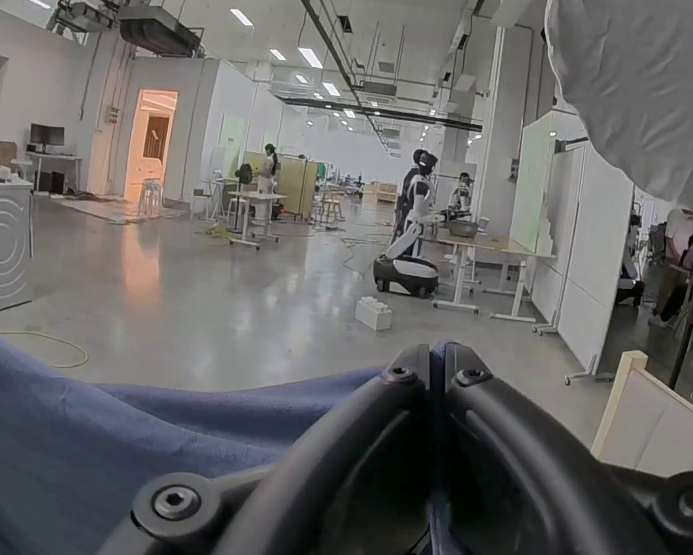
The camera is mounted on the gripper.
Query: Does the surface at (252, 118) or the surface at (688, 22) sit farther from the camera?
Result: the surface at (252, 118)
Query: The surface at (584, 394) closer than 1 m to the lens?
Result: no
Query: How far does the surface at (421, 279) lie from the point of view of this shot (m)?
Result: approx. 3.9 m
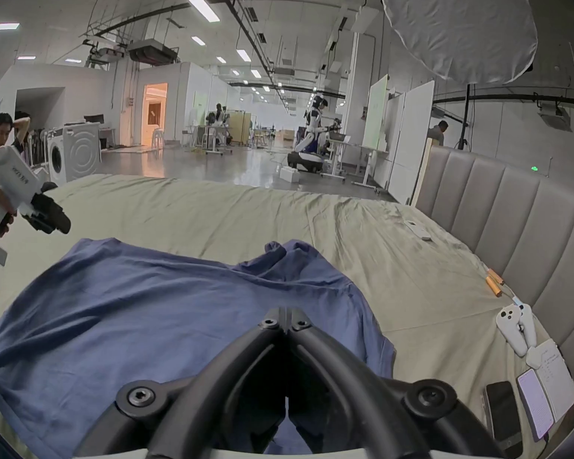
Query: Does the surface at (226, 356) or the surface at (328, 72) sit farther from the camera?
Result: the surface at (328, 72)
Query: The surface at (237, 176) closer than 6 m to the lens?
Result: yes
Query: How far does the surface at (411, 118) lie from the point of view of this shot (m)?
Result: approx. 2.4 m
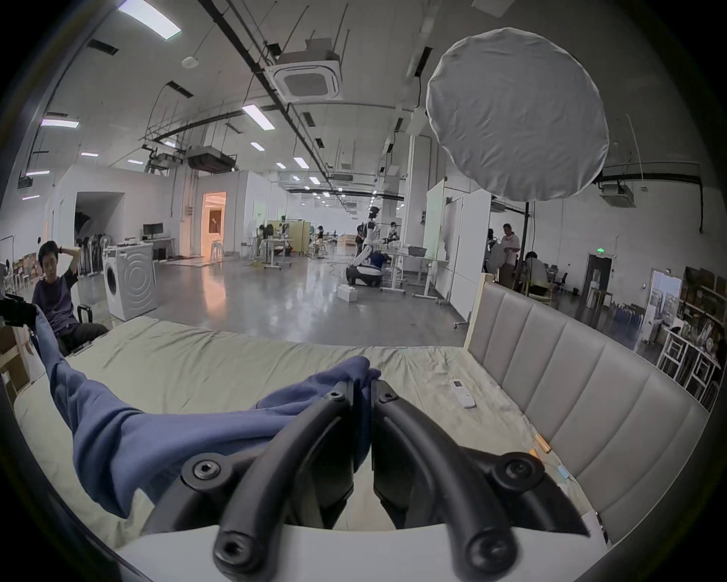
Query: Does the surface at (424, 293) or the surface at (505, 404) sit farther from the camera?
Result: the surface at (424, 293)
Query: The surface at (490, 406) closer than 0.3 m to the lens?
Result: no
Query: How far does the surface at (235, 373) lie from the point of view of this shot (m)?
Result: approx. 0.6 m
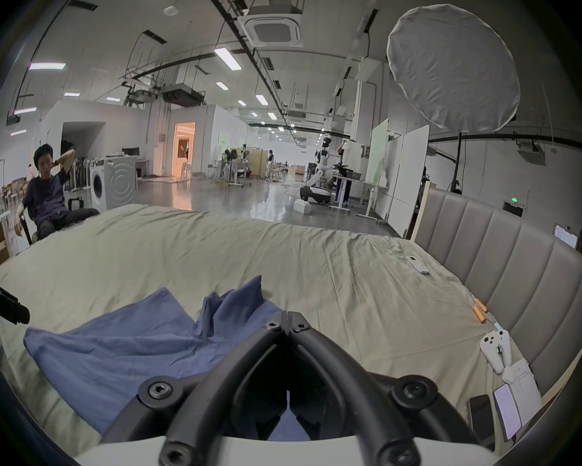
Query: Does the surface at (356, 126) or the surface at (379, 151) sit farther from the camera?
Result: the surface at (356, 126)
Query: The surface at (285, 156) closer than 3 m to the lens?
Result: no
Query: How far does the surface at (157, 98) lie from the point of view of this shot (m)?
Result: approx. 4.7 m
